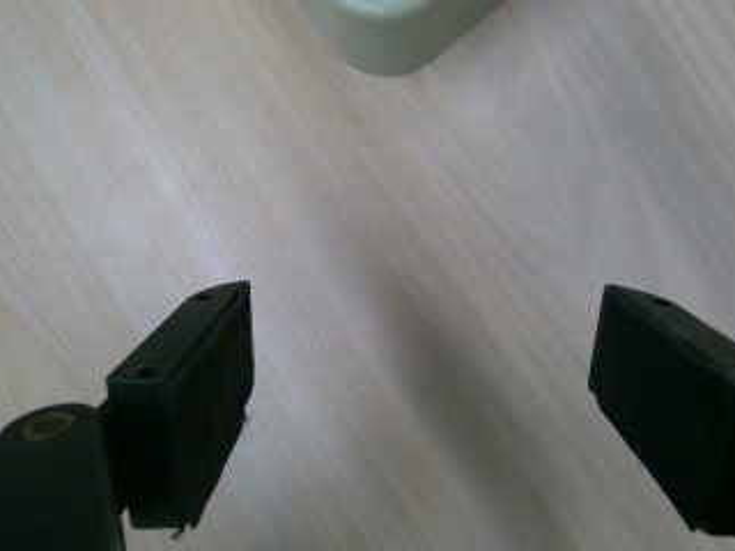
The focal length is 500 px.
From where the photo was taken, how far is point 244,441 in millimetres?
155

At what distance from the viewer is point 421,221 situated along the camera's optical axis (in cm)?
14.9

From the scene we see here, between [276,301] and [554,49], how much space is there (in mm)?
111

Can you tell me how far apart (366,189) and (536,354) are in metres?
0.071

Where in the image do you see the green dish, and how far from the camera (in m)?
(393, 35), 0.128 m

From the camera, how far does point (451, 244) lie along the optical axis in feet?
0.488

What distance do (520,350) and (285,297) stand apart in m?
0.072

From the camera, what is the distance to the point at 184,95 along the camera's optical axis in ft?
0.508

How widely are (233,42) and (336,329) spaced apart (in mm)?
94

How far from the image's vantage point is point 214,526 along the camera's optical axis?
0.157m

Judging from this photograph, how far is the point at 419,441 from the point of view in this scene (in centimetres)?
15.1

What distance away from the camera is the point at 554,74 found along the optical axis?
0.475 feet

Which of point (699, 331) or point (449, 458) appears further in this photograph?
point (449, 458)

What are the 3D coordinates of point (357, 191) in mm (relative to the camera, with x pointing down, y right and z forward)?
(-25, -3, 151)

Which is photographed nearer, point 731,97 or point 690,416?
point 690,416

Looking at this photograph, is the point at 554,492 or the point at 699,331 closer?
the point at 699,331

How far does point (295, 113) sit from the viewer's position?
0.152 meters

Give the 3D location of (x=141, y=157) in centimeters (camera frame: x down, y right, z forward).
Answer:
(-3.7, -7.1, 15.6)
